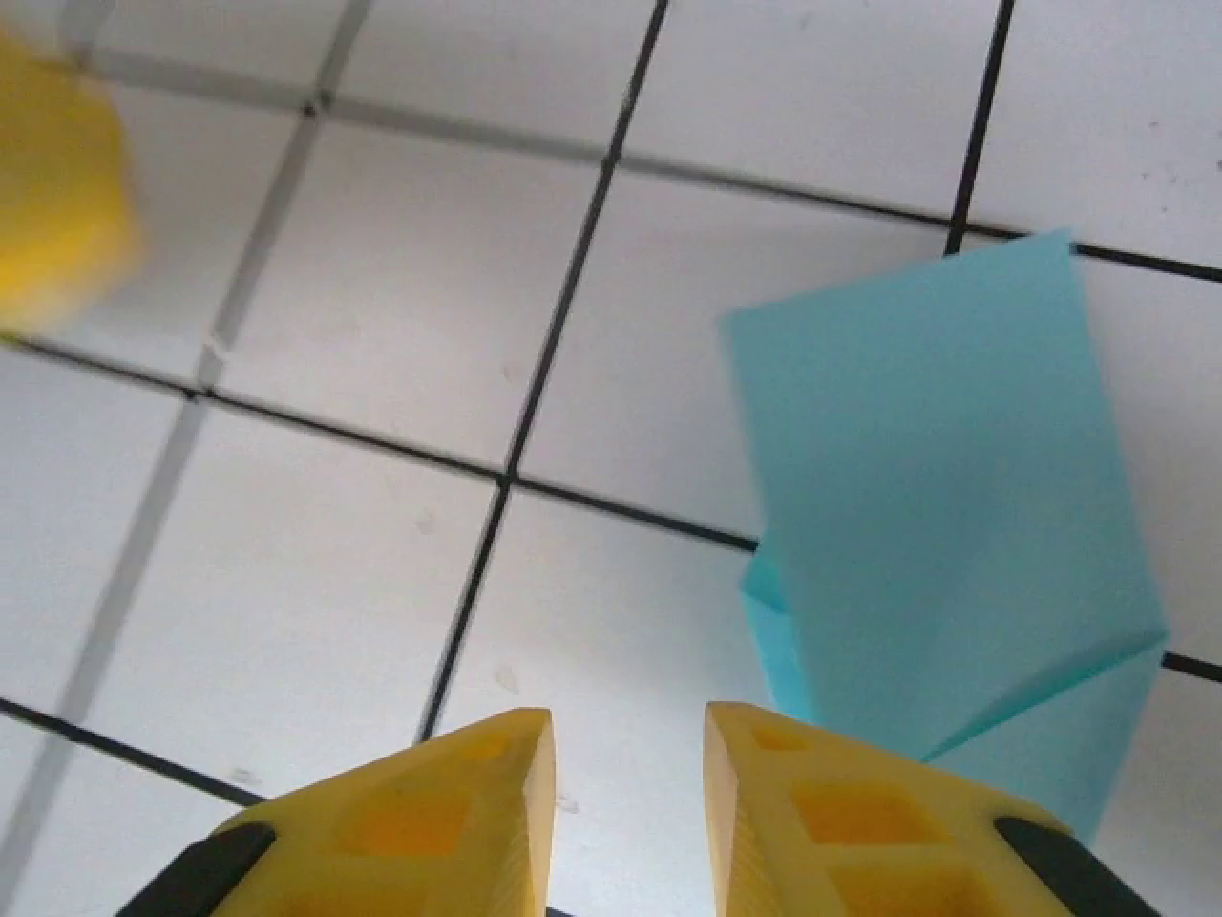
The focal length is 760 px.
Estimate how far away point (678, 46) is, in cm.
22.9
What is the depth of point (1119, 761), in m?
0.173
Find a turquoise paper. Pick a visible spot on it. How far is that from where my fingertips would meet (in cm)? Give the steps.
Where the fingertips would meet: at (627, 745), depth ≈ 9.3 cm
Turquoise paper: at (951, 600), depth ≈ 18.5 cm
Forward = object depth - fingertip depth = 18.5 - 9.3 = 9.2 cm
Right of the fingertips ≈ 8.2 cm
Down from the fingertips ≈ -0.1 cm
Total distance = √(forward² + right² + down²) = √(9.2² + 8.2² + (-0.1)²) = 12.3 cm
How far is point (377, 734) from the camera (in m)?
0.197
